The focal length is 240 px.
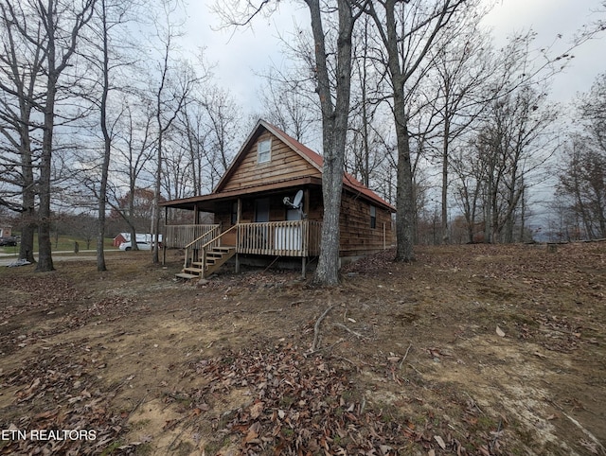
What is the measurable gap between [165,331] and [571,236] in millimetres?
41589

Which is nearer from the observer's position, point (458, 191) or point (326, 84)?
point (326, 84)

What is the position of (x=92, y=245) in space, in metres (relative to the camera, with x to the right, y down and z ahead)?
(-32.23, 2.68, 37.38)

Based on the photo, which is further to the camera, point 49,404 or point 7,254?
point 7,254

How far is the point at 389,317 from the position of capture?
4.52 meters

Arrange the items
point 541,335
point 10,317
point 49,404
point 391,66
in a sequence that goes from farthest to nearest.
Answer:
point 391,66 → point 10,317 → point 541,335 → point 49,404

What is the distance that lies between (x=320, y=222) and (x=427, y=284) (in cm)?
401

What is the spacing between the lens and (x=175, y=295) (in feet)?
23.3

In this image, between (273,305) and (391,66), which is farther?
(391,66)

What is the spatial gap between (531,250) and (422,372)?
10.4m

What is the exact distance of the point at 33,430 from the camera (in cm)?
230

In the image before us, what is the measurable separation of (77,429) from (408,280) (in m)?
6.82

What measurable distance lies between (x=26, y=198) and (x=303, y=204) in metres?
11.5

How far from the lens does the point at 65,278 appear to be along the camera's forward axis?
9.54m

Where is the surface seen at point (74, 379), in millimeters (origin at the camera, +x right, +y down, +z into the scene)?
(-2914, 1936, 3113)

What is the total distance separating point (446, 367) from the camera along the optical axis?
303 centimetres

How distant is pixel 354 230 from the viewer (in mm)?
11469

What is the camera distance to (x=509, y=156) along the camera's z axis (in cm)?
1895

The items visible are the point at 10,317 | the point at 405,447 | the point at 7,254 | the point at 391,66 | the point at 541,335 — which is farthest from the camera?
the point at 7,254

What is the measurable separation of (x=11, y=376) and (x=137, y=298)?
376cm

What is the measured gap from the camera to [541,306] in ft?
15.2

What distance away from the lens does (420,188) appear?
2717 centimetres

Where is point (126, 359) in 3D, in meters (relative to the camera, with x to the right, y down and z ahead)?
(-2.61, 1.94, 3.61)
